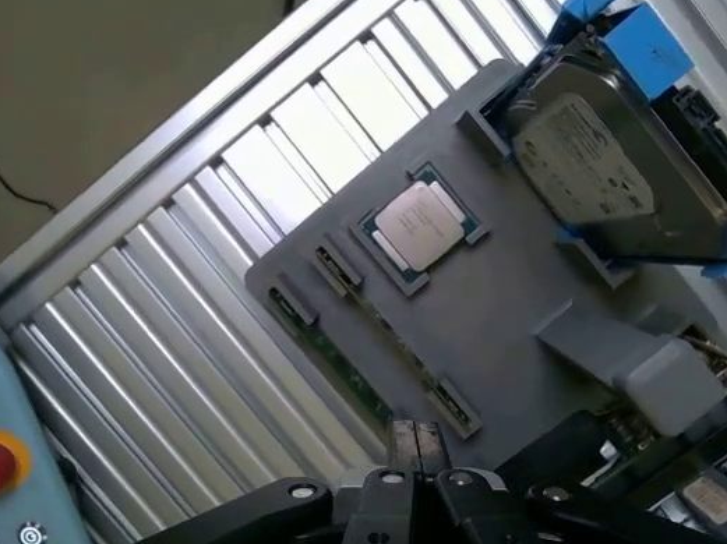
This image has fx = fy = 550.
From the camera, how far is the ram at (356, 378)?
33.0 cm
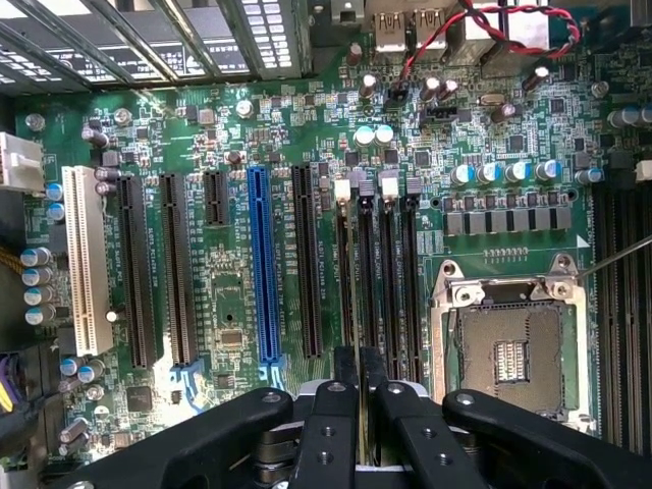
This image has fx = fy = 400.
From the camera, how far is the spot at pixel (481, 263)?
19.4 cm
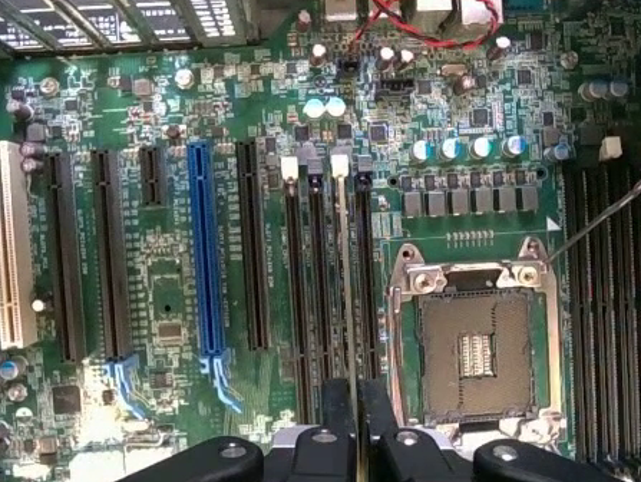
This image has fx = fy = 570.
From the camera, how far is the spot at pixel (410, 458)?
10.6 cm
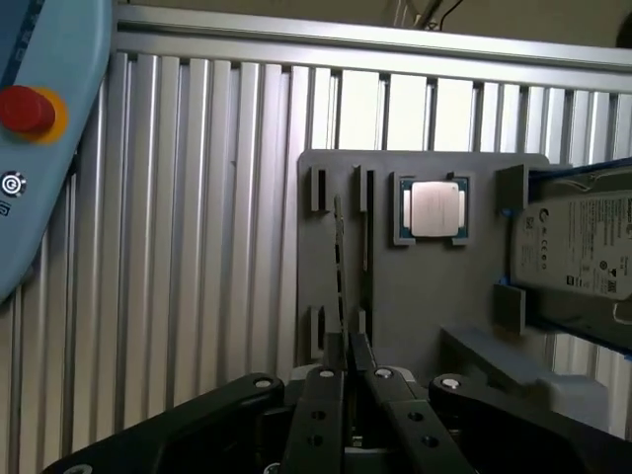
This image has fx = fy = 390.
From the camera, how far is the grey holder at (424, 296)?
31.0 cm
